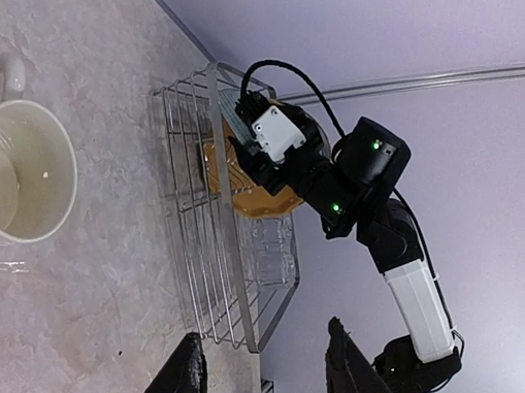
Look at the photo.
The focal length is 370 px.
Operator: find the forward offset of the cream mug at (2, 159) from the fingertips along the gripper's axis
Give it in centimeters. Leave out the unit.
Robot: 16
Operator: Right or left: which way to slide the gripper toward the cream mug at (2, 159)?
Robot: left
